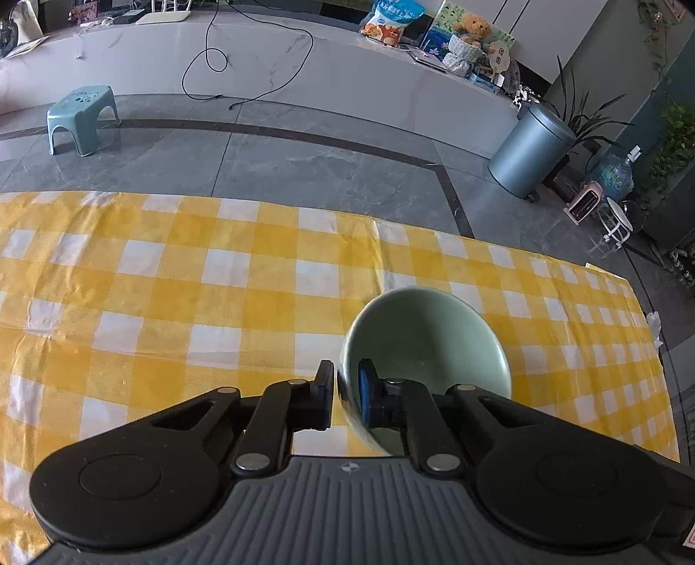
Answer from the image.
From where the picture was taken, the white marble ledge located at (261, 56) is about 87.4 centimeters away.
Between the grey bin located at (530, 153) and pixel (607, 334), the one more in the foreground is pixel (607, 334).
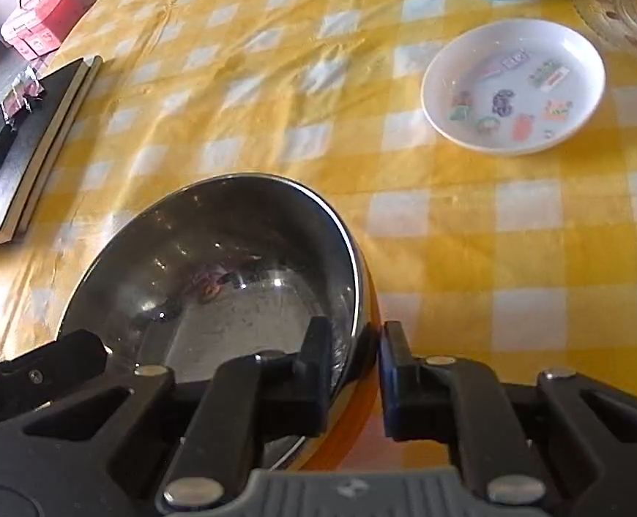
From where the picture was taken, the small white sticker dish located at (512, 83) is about 26.6 centimeters away.
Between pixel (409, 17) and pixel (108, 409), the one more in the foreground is pixel (108, 409).
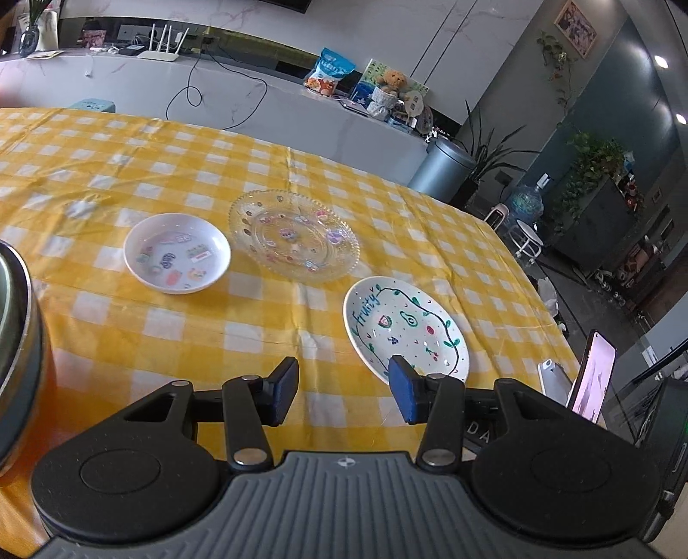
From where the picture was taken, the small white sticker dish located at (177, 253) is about 25.4 centimeters away.
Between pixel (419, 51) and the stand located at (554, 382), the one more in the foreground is the stand located at (554, 382).
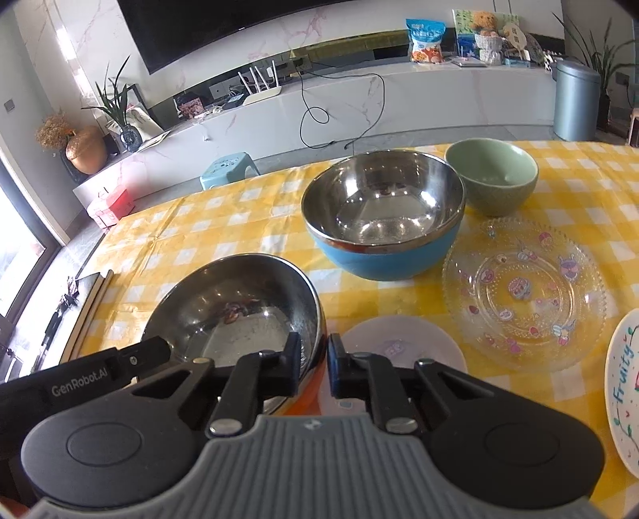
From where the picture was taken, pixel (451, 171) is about 20.7 centimeters away.
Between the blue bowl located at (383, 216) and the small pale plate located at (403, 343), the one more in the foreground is the small pale plate.
